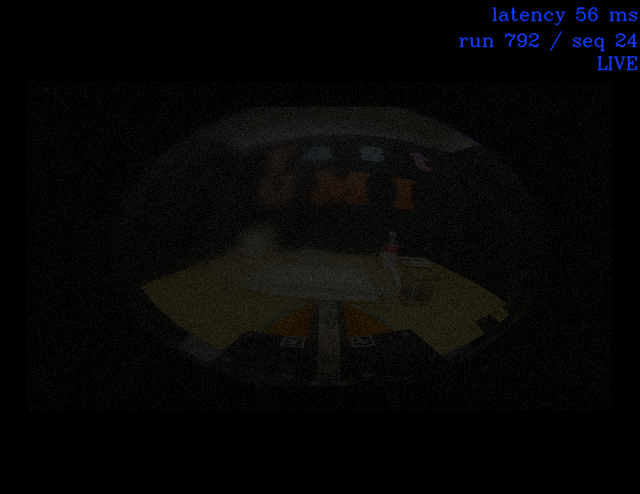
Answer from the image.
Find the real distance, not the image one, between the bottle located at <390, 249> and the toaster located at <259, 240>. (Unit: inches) 22.6
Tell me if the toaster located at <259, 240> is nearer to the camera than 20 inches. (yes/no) No
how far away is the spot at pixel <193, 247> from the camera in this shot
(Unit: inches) 29.1
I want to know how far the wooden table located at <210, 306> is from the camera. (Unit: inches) 9.7
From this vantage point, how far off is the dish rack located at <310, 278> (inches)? 18.4
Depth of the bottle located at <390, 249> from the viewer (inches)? 21.3
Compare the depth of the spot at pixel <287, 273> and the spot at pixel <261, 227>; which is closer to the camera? spot at pixel <287, 273>
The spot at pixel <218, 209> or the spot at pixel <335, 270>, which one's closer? spot at pixel <335, 270>
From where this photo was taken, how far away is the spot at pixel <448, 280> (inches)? 17.0
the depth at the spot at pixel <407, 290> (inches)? 12.3
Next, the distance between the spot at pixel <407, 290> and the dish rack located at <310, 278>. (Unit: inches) 11.4
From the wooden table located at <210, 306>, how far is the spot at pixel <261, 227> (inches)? 22.1
